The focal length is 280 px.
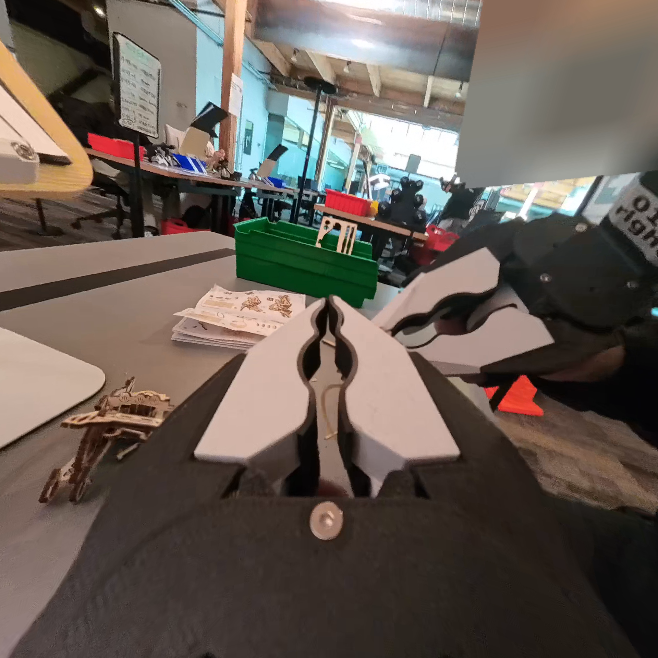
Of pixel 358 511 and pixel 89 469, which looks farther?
pixel 89 469

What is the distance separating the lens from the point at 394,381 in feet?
0.27

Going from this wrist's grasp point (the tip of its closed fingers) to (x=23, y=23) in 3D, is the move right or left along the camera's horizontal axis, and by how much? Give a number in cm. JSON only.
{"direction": "left", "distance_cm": 495.4}

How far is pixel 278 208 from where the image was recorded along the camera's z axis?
4583mm

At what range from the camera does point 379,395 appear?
7.9 cm

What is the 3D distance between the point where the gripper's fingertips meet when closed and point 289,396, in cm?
8.2

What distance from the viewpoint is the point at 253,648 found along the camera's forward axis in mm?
37

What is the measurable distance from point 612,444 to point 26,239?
4.23 metres

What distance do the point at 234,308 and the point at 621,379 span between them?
435 mm

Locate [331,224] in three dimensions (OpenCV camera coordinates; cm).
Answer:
(0.6, -26.4, 69.9)

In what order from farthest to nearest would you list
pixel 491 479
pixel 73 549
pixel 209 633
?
pixel 73 549 → pixel 491 479 → pixel 209 633

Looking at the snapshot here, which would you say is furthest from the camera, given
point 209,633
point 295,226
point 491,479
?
point 295,226

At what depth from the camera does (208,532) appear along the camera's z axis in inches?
1.87

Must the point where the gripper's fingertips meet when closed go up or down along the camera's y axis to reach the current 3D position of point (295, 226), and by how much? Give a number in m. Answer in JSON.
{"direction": "up", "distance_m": 0.243}

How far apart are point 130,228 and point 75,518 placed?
3666mm

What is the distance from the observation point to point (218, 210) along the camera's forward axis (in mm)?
3124

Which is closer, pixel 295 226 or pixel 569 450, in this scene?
pixel 295 226

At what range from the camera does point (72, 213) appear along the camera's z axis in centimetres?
301.3

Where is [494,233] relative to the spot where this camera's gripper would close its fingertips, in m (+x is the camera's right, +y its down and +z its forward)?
(0.100, -0.042, 0.015)

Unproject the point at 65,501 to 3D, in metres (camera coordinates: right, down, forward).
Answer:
(-0.160, 0.105, 0.168)

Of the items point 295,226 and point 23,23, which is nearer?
point 295,226

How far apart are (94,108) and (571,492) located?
4.04 metres

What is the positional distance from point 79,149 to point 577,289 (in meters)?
0.39

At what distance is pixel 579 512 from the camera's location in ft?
0.82

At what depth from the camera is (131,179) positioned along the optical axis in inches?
81.89

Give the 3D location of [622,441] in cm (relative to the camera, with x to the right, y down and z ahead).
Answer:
(173.3, 66.6, 163.2)

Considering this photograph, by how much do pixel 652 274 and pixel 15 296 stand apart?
22.85 inches
